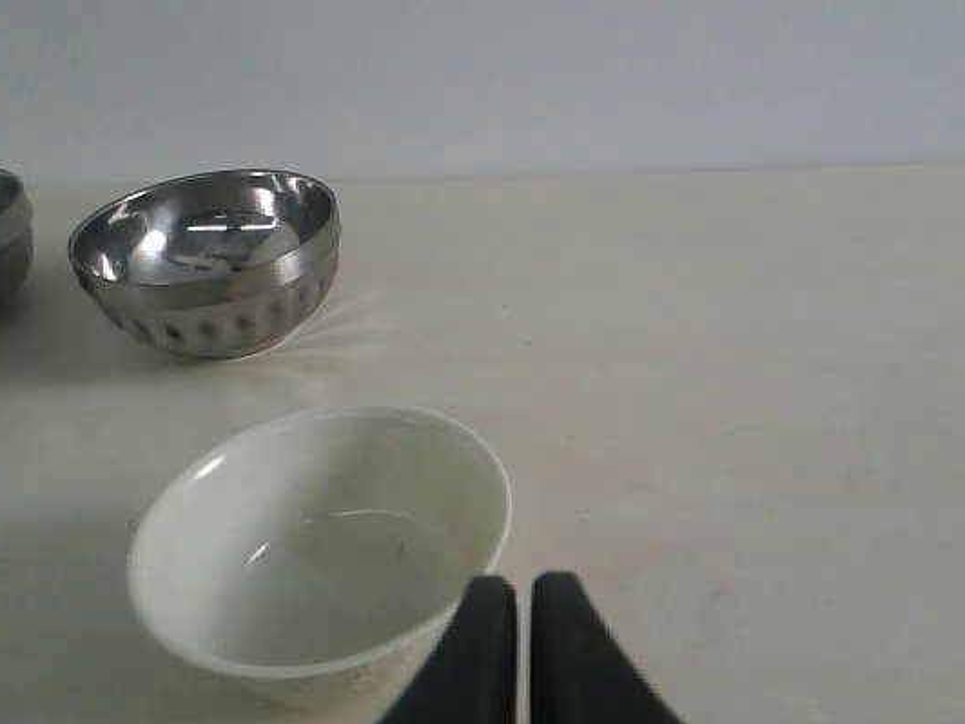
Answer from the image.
In reality, the white bowl near (x=311, y=552) is 5 inches wide.
From the lens, the white bowl near (x=311, y=552) is about 14 inches away.
